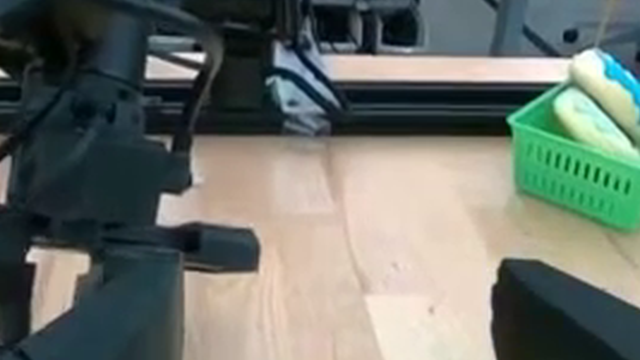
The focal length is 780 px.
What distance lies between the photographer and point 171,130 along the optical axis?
621mm

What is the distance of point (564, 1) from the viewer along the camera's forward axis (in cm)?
369.5

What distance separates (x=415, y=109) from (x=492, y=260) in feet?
0.631

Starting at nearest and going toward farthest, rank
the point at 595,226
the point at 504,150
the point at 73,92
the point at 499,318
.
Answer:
the point at 499,318, the point at 73,92, the point at 595,226, the point at 504,150

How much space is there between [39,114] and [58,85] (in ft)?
0.050

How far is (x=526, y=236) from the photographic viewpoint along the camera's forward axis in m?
0.540

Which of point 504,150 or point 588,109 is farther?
point 504,150

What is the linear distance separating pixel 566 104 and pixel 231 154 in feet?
0.837

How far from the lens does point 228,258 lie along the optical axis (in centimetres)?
36.4

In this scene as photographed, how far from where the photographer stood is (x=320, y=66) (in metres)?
0.725

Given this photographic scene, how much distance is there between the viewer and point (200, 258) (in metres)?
0.360

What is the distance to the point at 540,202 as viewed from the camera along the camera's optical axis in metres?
0.580

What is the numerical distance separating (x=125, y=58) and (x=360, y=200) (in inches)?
10.44

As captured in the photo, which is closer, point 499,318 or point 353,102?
point 499,318

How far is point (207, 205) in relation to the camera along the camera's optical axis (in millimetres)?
542

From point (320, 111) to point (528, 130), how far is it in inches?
6.71

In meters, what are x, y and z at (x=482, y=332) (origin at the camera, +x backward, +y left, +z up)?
(-0.449, -0.091, -0.085)

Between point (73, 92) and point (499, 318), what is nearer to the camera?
point (499, 318)

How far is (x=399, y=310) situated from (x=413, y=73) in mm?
371

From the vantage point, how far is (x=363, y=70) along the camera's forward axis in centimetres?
77.8

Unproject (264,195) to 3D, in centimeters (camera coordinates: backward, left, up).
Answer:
(-55.8, 4.1, -1.1)

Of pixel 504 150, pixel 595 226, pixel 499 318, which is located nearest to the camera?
pixel 499 318

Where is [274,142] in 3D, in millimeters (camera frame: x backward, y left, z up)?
(-630, 38, 31)
